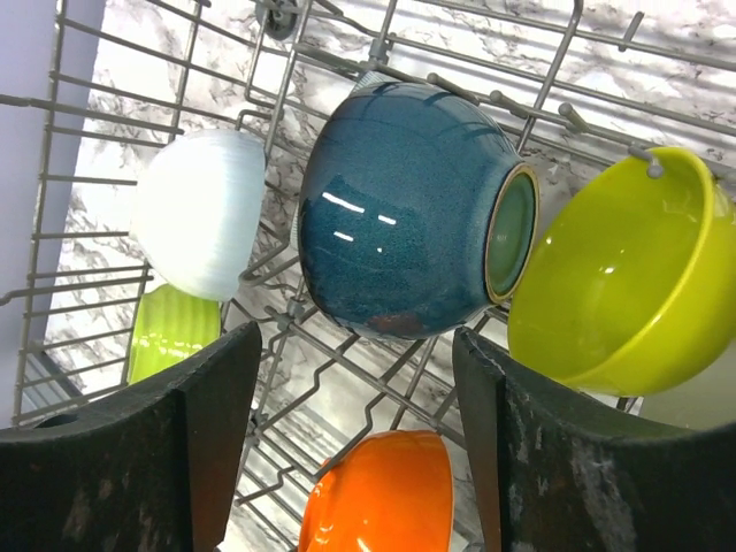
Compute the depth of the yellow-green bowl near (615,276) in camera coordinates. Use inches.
Around 9.0 in.

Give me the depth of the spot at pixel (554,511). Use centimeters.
It's about 6.7 cm away.

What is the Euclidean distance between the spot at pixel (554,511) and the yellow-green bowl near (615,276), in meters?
Around 0.192 m, point to point.

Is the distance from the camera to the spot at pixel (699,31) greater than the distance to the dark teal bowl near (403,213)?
yes

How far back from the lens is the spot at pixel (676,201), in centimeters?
Approximately 19.7 cm.

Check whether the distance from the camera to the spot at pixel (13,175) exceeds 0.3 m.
yes

